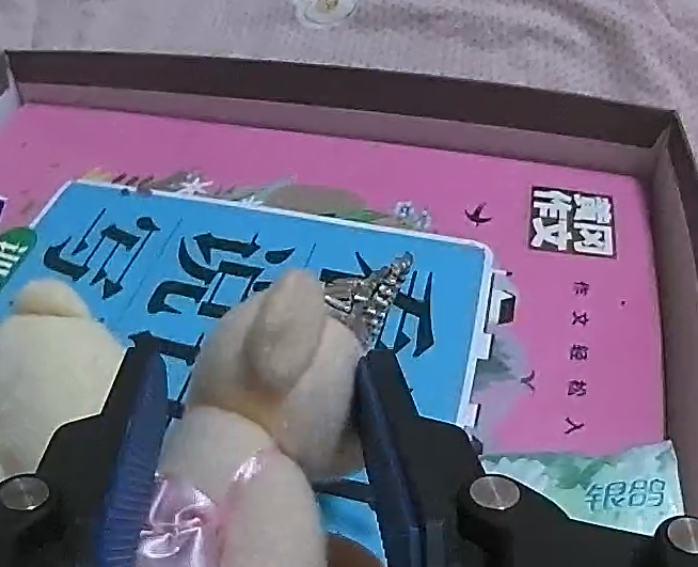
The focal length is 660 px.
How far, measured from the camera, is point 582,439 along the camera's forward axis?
0.560ft

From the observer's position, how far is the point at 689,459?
152mm

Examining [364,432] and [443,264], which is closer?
[364,432]

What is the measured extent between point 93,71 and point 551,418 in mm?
236

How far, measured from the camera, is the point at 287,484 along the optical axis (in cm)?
10.1

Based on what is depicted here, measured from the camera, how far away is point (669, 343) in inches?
7.26

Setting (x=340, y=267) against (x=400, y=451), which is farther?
(x=340, y=267)

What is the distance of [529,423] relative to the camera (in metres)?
0.175

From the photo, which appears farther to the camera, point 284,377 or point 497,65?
point 497,65

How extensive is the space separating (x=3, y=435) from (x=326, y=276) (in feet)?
0.372

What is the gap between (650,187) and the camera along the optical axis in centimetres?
23.1

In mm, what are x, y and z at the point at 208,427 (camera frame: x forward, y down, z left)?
(105, 24, 22)

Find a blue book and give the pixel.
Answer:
[278, 255]

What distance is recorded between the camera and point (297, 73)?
0.251 m

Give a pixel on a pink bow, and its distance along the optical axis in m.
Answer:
(181, 528), 0.091 m

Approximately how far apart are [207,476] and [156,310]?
0.378 ft

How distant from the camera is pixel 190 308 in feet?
0.670

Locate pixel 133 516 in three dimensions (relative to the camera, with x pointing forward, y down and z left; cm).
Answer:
(8.6, 3.4, 2.9)

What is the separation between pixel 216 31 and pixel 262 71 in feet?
0.263
